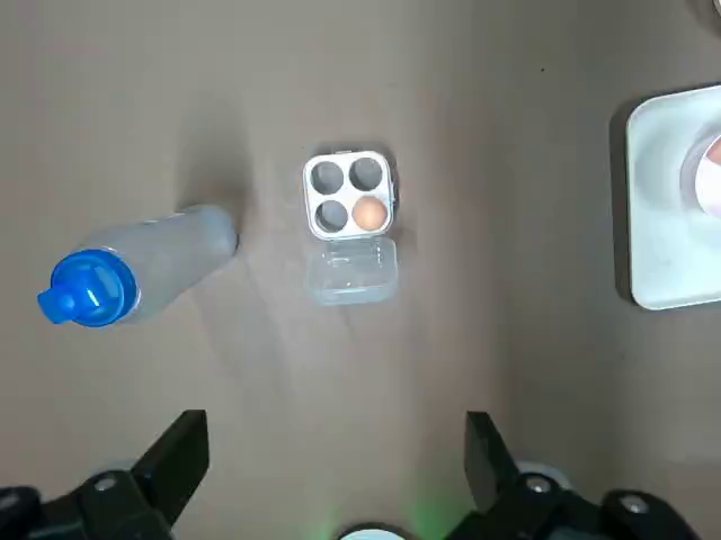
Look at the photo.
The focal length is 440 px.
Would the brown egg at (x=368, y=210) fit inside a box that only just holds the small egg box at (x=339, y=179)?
Yes
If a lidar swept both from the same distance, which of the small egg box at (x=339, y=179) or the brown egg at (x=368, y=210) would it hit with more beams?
The small egg box
